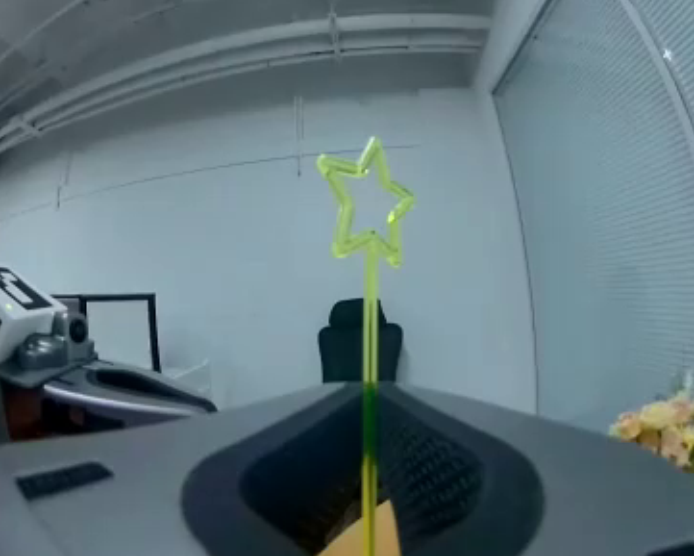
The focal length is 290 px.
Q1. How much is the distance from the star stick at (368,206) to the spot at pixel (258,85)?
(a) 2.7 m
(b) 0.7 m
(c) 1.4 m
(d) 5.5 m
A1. c

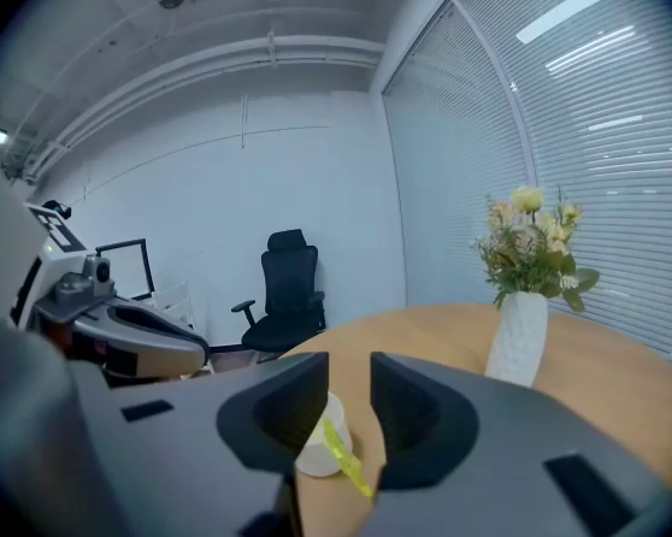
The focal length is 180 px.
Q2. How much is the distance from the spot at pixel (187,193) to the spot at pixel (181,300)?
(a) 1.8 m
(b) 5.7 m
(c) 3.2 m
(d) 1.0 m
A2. d

